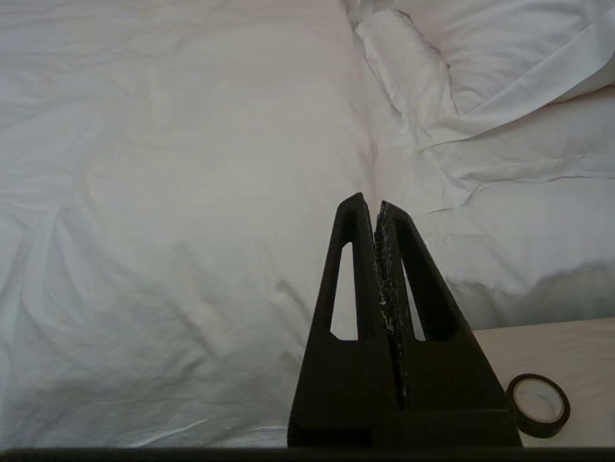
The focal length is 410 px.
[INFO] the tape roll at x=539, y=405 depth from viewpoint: 37 cm
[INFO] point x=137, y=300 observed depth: 40 cm
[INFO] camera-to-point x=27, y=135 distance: 64 cm
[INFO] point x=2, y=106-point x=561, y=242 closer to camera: point x=561, y=242
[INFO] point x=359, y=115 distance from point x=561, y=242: 29 cm
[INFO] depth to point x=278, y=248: 41 cm
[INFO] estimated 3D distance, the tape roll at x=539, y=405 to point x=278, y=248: 29 cm
